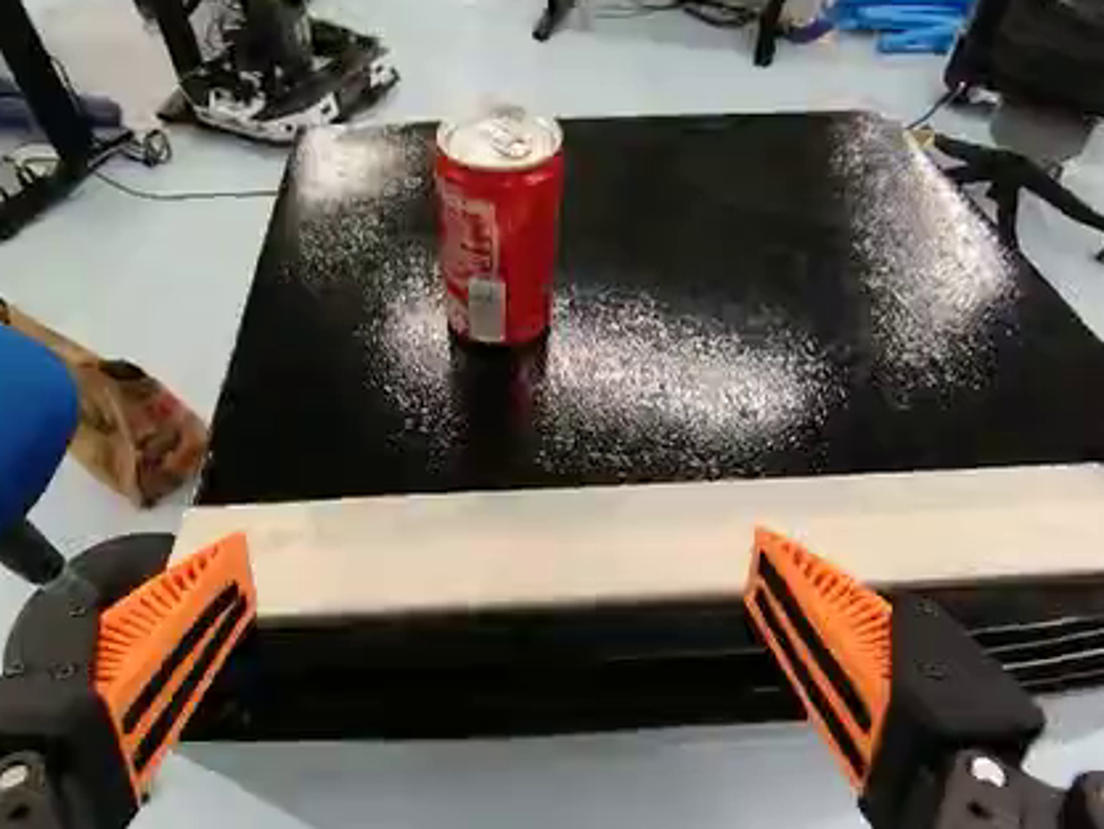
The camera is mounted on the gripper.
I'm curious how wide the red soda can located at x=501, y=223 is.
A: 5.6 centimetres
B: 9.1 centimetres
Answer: A: 5.6 centimetres
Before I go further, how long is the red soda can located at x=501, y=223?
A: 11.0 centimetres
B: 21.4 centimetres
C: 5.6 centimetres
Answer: A: 11.0 centimetres
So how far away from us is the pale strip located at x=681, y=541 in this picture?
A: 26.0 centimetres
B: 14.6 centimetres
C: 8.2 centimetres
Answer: A: 26.0 centimetres
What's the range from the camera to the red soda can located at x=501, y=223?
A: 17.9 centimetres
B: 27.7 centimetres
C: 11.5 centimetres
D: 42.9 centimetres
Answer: B: 27.7 centimetres
